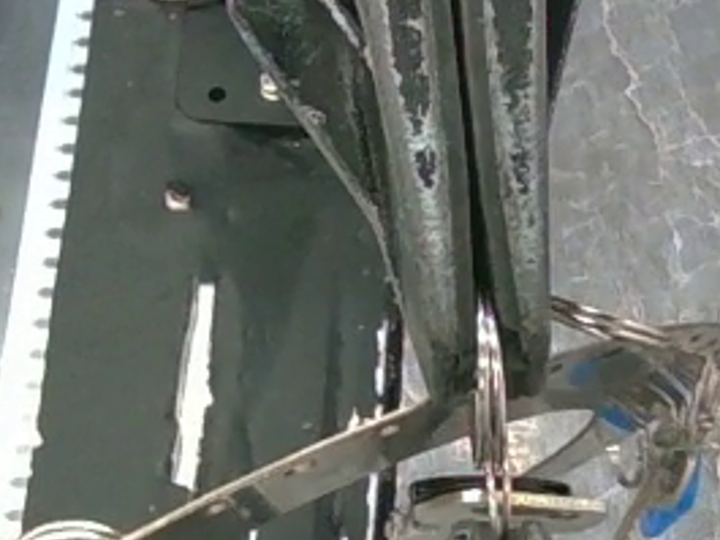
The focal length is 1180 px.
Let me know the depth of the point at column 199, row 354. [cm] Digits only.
40.6
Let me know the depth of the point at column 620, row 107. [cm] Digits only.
43.8
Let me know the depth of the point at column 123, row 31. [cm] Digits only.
45.1
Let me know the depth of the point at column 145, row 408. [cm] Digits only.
40.0
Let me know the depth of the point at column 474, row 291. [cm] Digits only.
12.8
